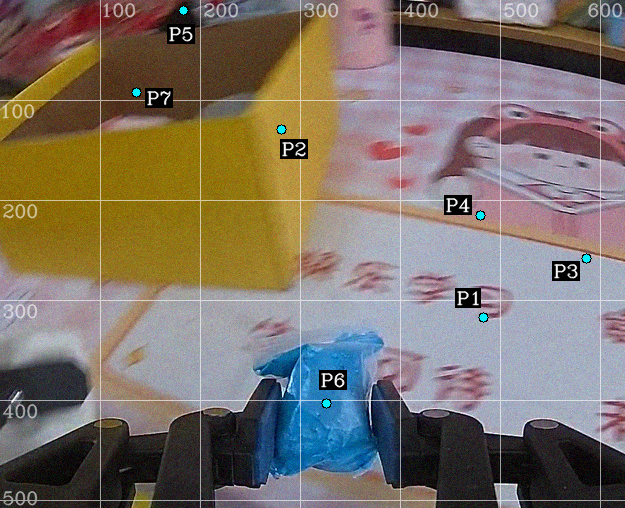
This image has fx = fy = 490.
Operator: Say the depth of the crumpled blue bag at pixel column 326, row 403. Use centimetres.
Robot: Around 12.8 cm
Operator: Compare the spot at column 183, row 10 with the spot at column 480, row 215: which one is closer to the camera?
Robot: The spot at column 480, row 215
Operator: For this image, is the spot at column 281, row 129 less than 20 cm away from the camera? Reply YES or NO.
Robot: NO
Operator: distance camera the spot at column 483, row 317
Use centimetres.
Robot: Around 27.3 cm
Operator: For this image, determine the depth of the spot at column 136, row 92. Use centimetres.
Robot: Around 45.9 cm
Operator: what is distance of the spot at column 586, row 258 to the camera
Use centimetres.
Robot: Around 29.8 cm
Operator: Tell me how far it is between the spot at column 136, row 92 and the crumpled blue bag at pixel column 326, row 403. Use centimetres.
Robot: Around 42.8 cm
